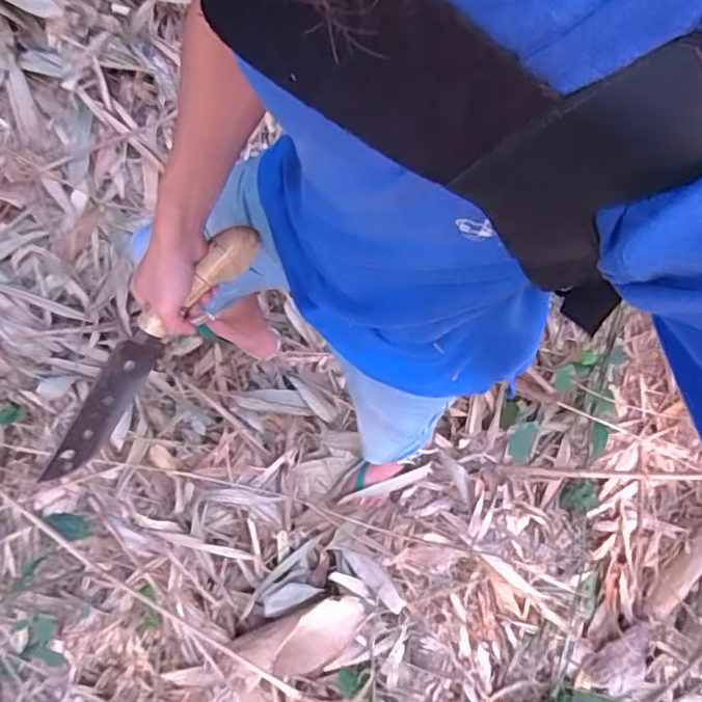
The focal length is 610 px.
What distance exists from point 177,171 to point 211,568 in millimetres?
1070

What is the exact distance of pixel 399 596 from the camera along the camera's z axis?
53.83 inches

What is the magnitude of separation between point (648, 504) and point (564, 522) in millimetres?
206

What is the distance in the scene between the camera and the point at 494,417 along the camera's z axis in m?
1.394

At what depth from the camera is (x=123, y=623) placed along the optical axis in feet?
4.852

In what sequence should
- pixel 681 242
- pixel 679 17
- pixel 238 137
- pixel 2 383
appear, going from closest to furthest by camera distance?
pixel 679 17, pixel 681 242, pixel 238 137, pixel 2 383

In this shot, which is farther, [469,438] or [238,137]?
[469,438]

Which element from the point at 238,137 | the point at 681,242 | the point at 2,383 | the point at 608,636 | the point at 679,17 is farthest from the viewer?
the point at 608,636

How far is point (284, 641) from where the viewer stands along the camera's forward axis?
4.193 feet

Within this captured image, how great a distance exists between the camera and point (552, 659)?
4.999 ft

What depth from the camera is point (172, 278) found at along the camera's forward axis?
0.606 m

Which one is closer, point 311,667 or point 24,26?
point 24,26

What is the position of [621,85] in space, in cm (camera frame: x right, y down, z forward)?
(8.2, -8.0, 18.3)

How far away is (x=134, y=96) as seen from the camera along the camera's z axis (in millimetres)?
1264

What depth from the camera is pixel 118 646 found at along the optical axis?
1.542 metres

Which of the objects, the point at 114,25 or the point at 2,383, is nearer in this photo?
the point at 114,25

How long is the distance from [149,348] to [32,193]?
0.843 m

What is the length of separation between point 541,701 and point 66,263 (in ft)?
5.152

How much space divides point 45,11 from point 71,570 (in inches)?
50.30

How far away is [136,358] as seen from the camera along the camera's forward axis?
26.45 inches

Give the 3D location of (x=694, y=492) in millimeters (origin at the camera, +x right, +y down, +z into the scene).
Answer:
(825, 341, 1458)

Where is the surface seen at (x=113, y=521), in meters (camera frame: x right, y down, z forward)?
(-0.518, 0.373, 1.322)

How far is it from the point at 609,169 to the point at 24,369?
136.7cm
